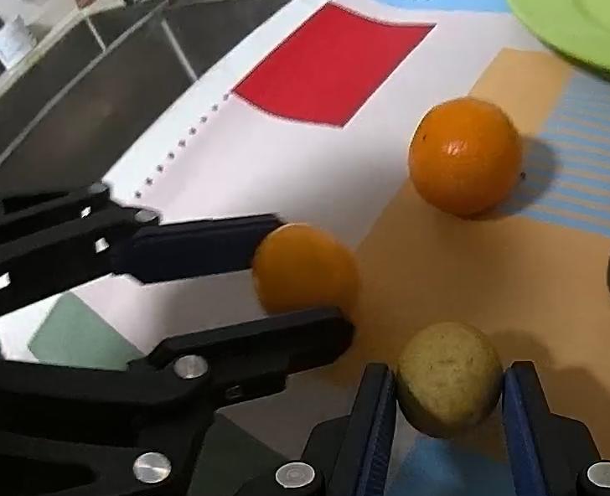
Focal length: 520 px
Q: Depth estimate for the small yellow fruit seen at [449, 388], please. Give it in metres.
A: The depth is 0.104 metres.
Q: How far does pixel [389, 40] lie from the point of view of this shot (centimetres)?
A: About 27.6 centimetres from the camera.
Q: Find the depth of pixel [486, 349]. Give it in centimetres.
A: 10.8 centimetres from the camera.
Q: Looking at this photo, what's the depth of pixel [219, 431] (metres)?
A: About 0.166 metres.
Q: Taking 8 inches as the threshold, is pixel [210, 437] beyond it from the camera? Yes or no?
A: no
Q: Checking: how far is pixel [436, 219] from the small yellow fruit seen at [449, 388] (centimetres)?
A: roughly 8.8 centimetres
